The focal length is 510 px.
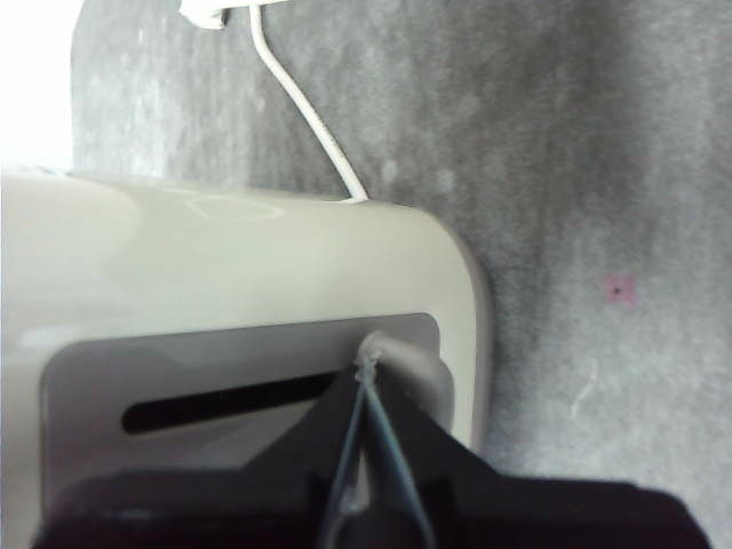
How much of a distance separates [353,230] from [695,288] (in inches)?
3.76

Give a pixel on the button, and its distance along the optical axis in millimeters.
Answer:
(402,356), 134 millimeters

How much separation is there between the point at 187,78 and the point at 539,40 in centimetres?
31.0

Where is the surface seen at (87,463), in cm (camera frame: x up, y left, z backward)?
(-3.7, 5.6, -10.0)

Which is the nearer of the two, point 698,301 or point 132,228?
point 132,228

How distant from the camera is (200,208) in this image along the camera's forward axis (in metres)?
0.126

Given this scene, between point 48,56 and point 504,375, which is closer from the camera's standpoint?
point 504,375

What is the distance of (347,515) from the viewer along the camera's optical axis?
0.100 meters

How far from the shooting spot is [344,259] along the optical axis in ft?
0.465

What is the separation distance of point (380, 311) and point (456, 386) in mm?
45

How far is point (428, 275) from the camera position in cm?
16.2

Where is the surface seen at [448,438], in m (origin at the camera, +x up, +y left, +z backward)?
(-0.030, -0.013, -0.092)

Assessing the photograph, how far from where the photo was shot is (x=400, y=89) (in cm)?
22.4

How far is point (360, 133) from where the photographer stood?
0.245 metres

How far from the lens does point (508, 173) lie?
0.185 metres

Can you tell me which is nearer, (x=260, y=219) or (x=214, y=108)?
(x=260, y=219)

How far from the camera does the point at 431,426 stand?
0.096 meters

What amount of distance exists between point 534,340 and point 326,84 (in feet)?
0.550
